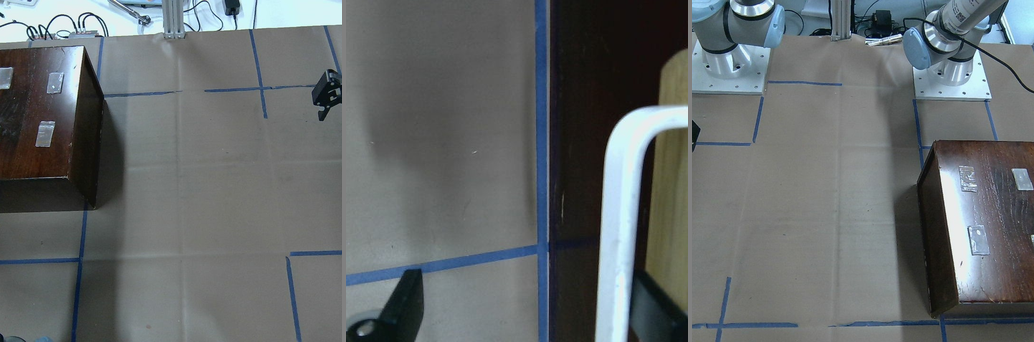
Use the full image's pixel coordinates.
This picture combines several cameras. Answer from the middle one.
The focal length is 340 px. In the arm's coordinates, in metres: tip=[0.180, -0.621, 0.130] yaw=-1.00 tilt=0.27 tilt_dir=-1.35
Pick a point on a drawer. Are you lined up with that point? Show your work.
Drawer: pixel (581, 104)
Going straight down, the gripper lands at: (471, 171)
Error right in the picture ~ 0.077 m
Error up in the picture ~ 0.055 m
Picture right, in the arm's axes = (cos(yaw), sin(yaw)) = (cos(-1.00), sin(-1.00)) = (0.540, -0.841)
Picture up, in the arm's axes = (-sin(yaw), cos(yaw)) = (0.841, 0.540)
Move = error right * picture right + error up * picture up = 0.077 * (0.540, -0.841) + 0.055 * (0.841, 0.540) = (0.088, -0.035) m
Target = tip + move = (0.180, -0.621) + (0.088, -0.035) = (0.268, -0.656) m
Distance to move = sqrt(0.088**2 + (-0.035)**2) = 0.095 m
Lined up (within 0.02 m)? 0.095 >= 0.02, so no
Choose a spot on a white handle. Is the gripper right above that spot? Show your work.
White handle: pixel (617, 234)
Going straight down, the gripper lands at: (471, 171)
Error right in the picture ~ 0.030 m
Error up in the picture ~ 0.020 m (as if seen from straight overhead; perspective puts the point's pixel below the landing spot)
Picture right, in the arm's axes = (cos(yaw), sin(yaw)) = (cos(-1.00), sin(-1.00)) = (0.540, -0.841)
Picture up, in the arm's axes = (-sin(yaw), cos(yaw)) = (0.841, 0.540)
Move = error right * picture right + error up * picture up = 0.030 * (0.540, -0.841) + 0.020 * (0.841, 0.540) = (0.033, -0.014) m
Target = tip + move = (0.180, -0.621) + (0.033, -0.014) = (0.213, -0.635) m
Distance to move = sqrt(0.033**2 + (-0.014)**2) = 0.036 m
Lined up (within 0.02 m)? 0.036 >= 0.02, so no
